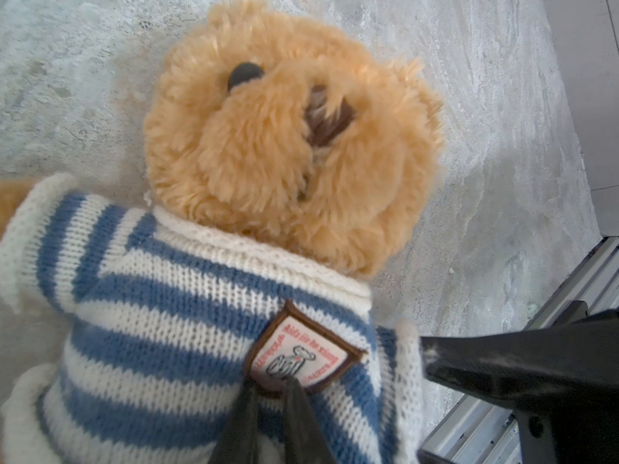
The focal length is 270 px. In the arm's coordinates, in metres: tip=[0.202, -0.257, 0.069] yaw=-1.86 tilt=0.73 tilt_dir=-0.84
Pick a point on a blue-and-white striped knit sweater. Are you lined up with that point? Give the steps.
Blue-and-white striped knit sweater: at (166, 301)
Where the gripper would land, going straight down: (267, 394)
Error right in the picture ≈ -0.034 m
Error up in the picture ≈ 0.031 m
Picture right, in the arm's axes = (cos(yaw), sin(yaw)) = (cos(-1.86), sin(-1.86)) = (-0.285, -0.958)
Picture up, in the arm's axes = (-sin(yaw), cos(yaw)) = (0.958, -0.285)
Move = error right * picture right + error up * picture up = -0.034 * (-0.285, -0.958) + 0.031 * (0.958, -0.285) = (0.039, 0.024) m
New position = tip + move = (0.202, -0.257) + (0.039, 0.024) = (0.241, -0.233) m
Distance to move = sqrt(0.039^2 + 0.024^2) = 0.046 m
Lined up (within 0.02 m)? 0.046 >= 0.02, so no
